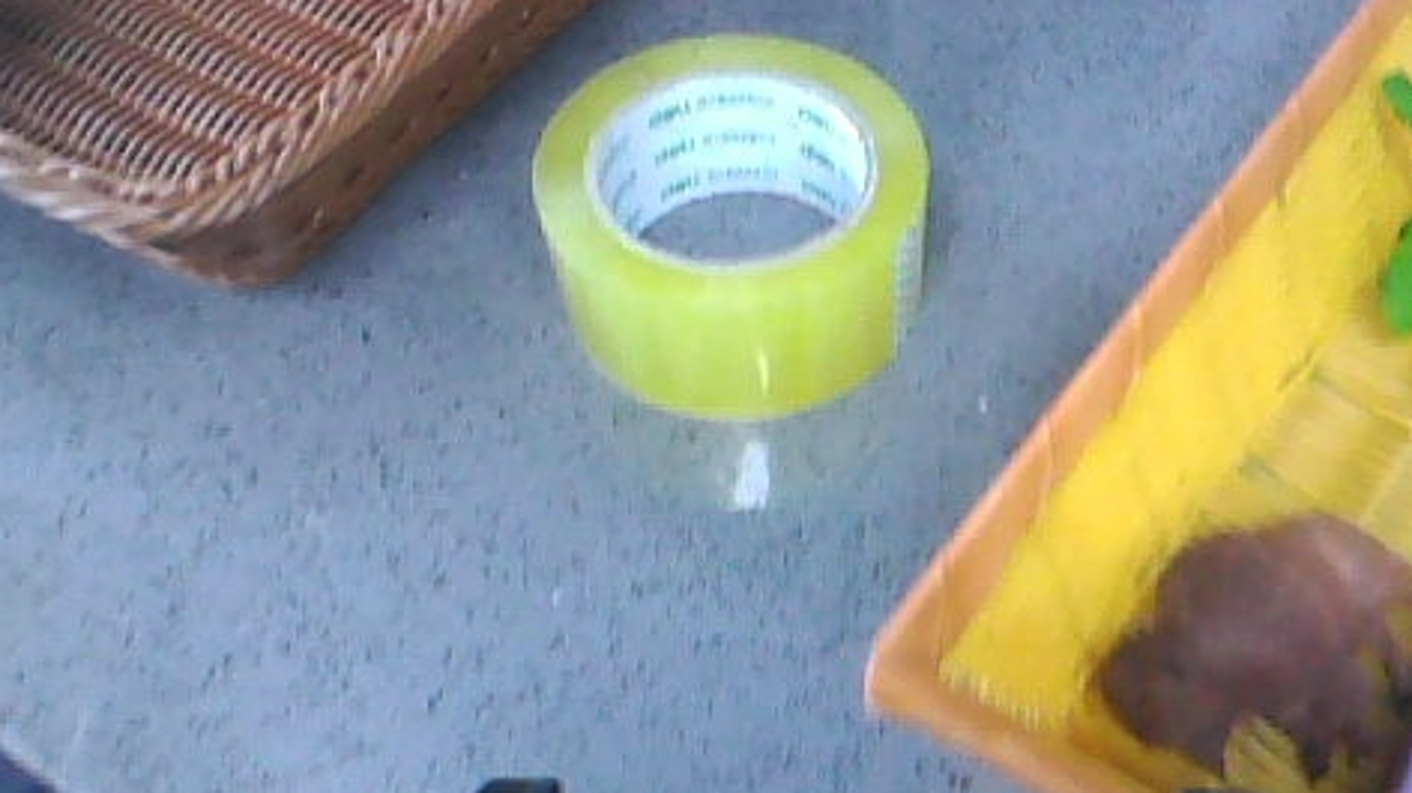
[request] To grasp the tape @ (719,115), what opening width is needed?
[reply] 10.3 cm.
